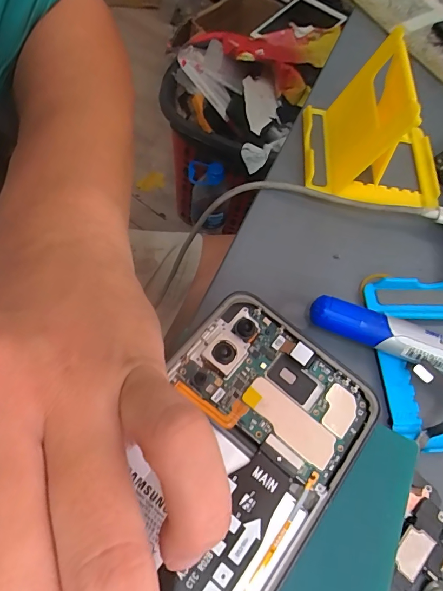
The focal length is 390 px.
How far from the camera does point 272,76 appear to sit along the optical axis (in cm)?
74.3

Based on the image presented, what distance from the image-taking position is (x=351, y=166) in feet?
0.680

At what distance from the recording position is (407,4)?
1.010ft

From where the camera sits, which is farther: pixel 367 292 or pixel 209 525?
pixel 367 292

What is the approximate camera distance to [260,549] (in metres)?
0.124

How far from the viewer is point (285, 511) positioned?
13.1 centimetres

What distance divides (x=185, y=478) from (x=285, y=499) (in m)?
0.062

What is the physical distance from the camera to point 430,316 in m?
0.196

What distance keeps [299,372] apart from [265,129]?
695 mm

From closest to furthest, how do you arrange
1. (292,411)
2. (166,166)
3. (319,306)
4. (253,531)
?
(253,531) < (292,411) < (319,306) < (166,166)

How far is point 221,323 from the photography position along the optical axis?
160 mm

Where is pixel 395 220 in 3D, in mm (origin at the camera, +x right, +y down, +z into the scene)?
(98, -42, 220)

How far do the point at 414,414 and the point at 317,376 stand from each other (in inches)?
2.17

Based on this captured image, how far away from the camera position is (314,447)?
143 millimetres

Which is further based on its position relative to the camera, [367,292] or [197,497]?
[367,292]

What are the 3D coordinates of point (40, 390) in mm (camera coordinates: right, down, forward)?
(-45, 23, 94)

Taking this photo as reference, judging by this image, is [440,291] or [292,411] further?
[440,291]

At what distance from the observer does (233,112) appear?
755mm

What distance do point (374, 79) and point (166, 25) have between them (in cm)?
149.9

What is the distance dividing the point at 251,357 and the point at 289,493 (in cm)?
5.1

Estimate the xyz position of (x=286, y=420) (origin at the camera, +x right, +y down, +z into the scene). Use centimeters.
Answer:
(2.5, 4.8, 14.6)

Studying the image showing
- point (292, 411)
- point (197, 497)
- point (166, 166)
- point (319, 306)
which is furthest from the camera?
point (166, 166)

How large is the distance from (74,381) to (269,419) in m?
0.076
